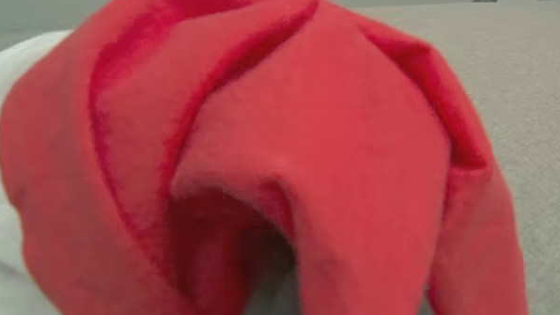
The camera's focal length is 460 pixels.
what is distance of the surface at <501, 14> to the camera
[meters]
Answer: Somewhere near 0.49 metres.
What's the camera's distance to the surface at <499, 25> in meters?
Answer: Close to 0.45 metres.
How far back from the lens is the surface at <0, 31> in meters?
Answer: Approximately 0.55 metres.
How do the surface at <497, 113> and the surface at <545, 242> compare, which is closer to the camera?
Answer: The surface at <545, 242>, it seems.
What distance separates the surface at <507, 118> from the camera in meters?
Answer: I'd estimate 0.29 metres.
